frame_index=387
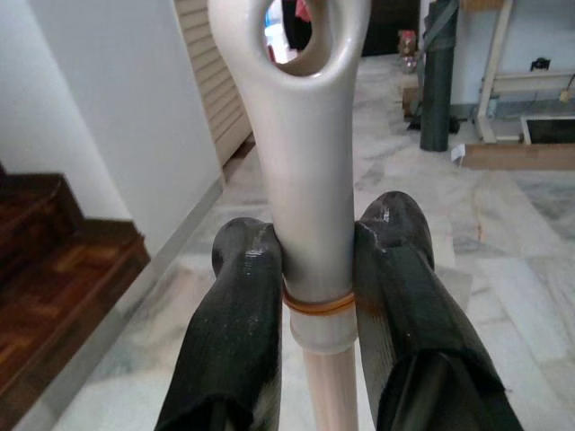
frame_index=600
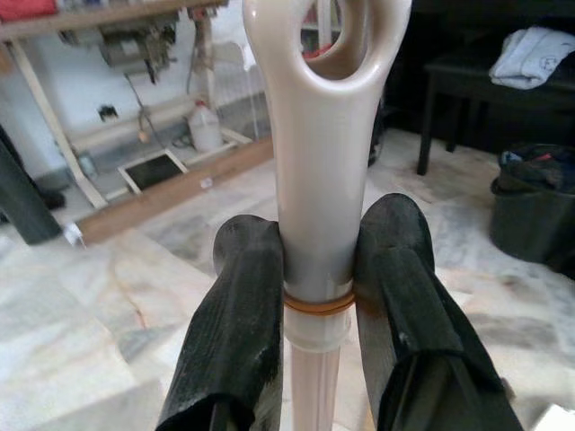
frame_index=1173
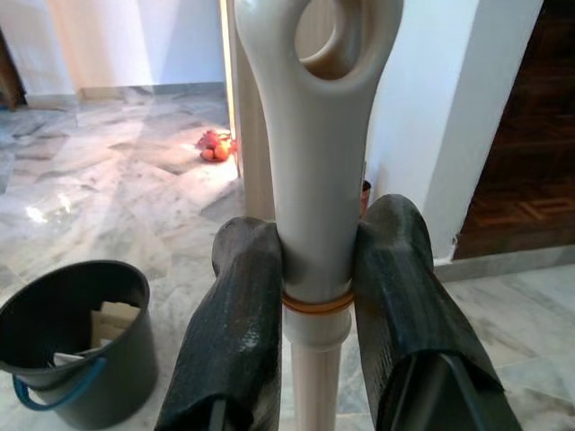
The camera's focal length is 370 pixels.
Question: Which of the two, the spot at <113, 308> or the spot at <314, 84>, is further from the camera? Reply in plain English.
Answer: The spot at <113, 308> is farther.

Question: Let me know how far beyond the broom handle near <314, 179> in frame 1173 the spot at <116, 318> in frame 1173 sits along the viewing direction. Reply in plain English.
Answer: 79.9 cm, approximately.

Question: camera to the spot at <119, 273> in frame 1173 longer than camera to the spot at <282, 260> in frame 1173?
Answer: yes

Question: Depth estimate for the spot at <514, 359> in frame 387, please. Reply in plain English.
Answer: Around 87.8 cm.

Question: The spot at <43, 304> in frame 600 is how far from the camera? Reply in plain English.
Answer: Estimated at 114.8 cm.

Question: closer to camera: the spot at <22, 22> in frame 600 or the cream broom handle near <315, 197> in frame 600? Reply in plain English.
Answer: The cream broom handle near <315, 197> in frame 600.

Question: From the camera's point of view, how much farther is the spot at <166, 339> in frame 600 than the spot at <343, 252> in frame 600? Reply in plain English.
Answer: Depth difference is 91.9 cm.

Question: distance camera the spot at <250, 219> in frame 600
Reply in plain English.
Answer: The depth is 9.7 cm.

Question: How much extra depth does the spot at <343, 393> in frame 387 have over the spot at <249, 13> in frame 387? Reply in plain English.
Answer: Something like 6.9 cm.

